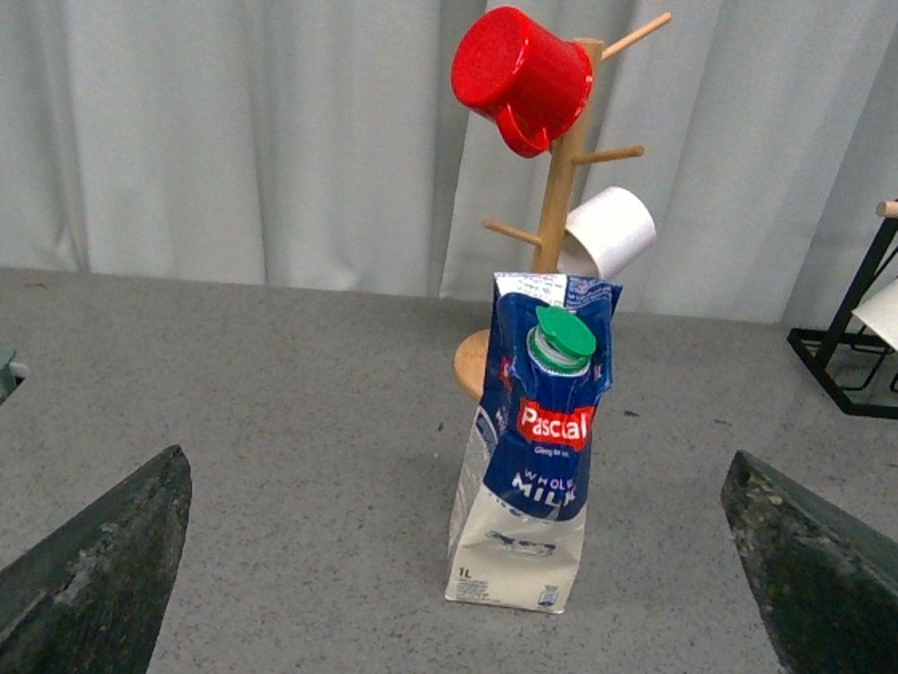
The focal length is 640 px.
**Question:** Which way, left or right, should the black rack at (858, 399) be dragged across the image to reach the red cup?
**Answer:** left

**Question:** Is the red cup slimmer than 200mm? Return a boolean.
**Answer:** true

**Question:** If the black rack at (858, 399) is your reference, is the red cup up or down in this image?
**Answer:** up

